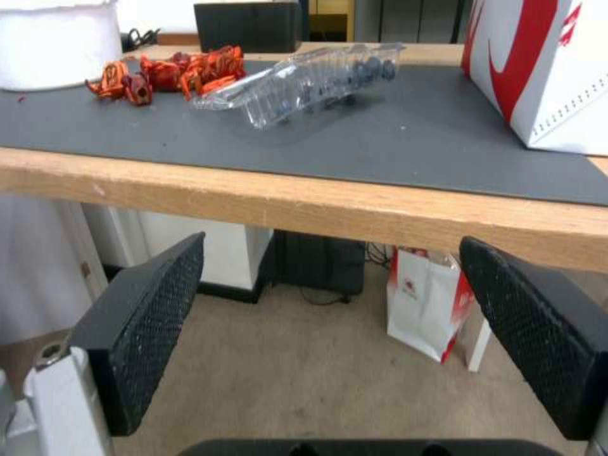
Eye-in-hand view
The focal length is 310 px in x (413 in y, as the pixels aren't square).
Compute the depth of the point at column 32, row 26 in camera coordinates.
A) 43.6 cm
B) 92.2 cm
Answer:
A
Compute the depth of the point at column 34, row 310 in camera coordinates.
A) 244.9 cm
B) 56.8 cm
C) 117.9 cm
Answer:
C
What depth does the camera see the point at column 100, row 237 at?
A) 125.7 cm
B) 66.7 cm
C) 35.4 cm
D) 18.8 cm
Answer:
A
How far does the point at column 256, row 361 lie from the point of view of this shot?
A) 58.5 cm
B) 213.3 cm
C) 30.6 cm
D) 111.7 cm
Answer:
D
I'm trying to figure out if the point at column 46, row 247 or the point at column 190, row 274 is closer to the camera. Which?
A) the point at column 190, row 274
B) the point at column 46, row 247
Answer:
A
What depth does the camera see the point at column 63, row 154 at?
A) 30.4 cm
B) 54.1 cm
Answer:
A
